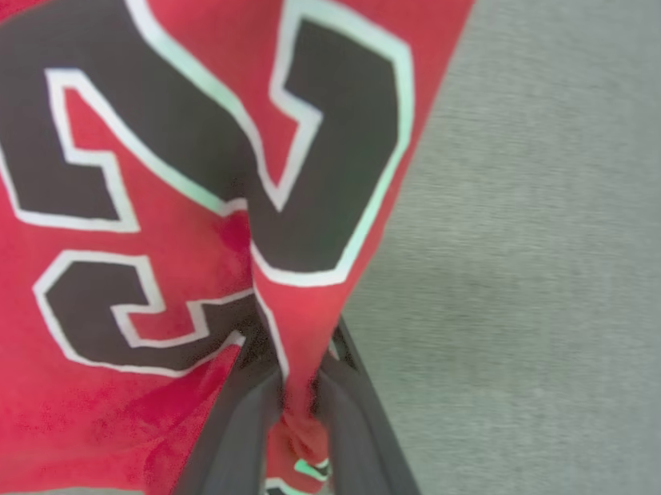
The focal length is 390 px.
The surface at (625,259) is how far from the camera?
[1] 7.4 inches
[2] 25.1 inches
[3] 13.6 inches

1

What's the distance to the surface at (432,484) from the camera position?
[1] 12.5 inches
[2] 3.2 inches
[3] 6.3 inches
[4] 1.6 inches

3

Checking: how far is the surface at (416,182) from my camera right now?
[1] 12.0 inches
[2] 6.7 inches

2

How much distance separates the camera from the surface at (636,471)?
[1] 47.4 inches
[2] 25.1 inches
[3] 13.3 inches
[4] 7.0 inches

4

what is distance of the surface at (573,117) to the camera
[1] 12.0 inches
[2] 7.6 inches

2

